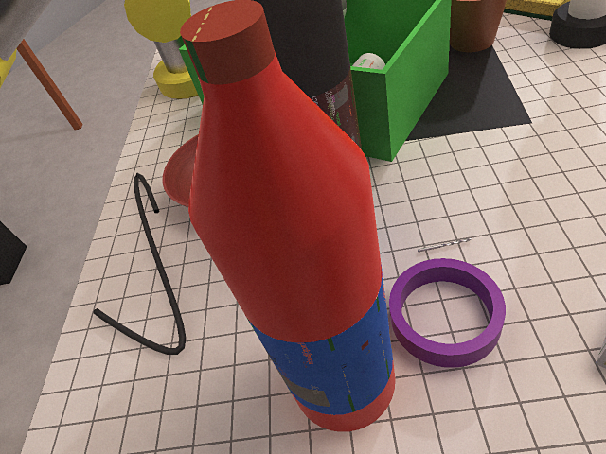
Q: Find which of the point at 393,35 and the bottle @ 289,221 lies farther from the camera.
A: the point at 393,35
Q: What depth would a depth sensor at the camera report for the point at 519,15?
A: 71 centimeters
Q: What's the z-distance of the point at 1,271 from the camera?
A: 150 centimeters
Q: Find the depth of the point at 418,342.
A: 36 centimeters
